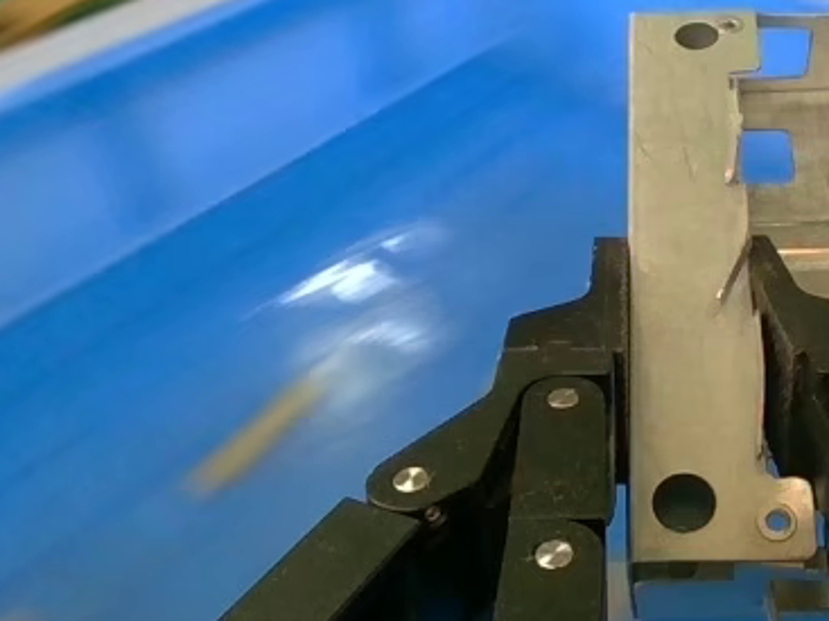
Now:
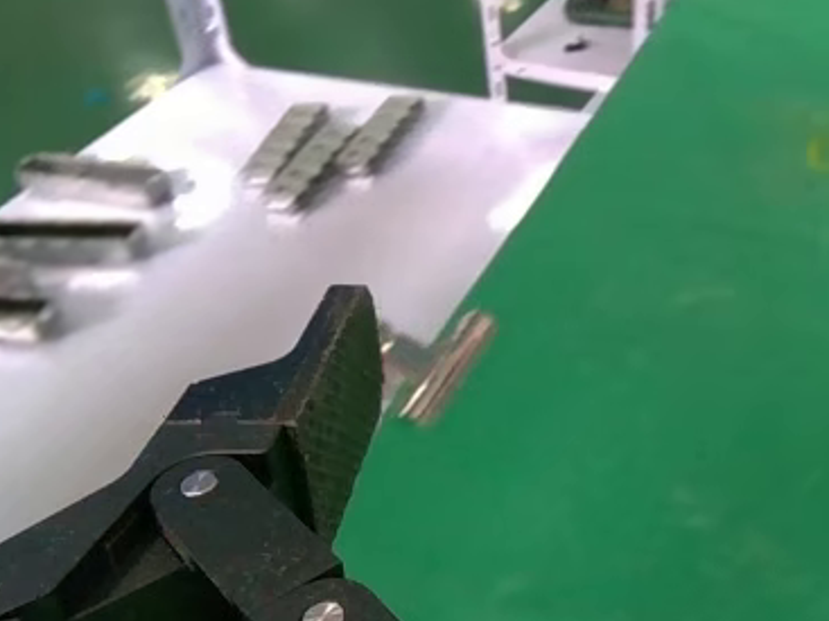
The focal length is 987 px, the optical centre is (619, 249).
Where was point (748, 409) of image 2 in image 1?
out of view
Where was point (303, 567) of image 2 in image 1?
on the gripper
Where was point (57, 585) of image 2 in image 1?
on the gripper
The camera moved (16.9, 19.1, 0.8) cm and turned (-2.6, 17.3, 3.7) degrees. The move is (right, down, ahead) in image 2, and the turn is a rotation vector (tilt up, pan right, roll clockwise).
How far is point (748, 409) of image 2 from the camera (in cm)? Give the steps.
Same point in image 1: out of view, so can't triangulate
Estimated depth ~ 42.9 cm
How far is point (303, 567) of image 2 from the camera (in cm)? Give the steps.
Same point in image 1: it moves with the camera, so can't triangulate
Estimated depth ~ 9.3 cm
